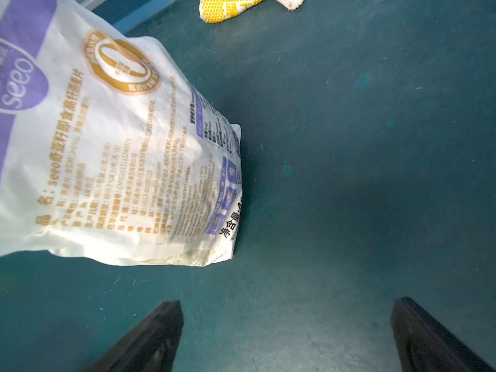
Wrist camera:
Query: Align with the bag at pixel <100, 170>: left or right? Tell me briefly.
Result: Confirmed: left.
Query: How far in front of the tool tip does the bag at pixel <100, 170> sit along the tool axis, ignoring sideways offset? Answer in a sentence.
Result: That'd be 5.3 cm.
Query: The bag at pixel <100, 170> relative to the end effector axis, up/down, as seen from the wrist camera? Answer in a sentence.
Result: Shift 4.2 cm up to line up.
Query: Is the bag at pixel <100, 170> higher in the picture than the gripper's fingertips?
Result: Yes.
